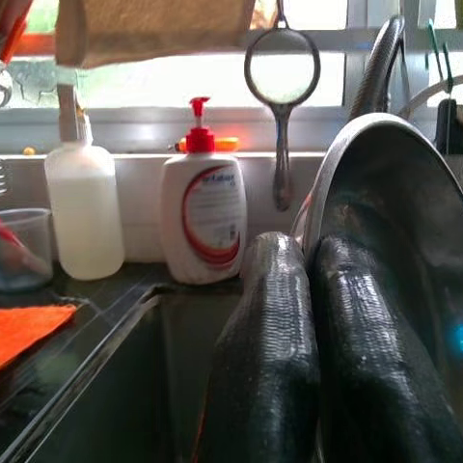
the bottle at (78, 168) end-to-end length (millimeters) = 206
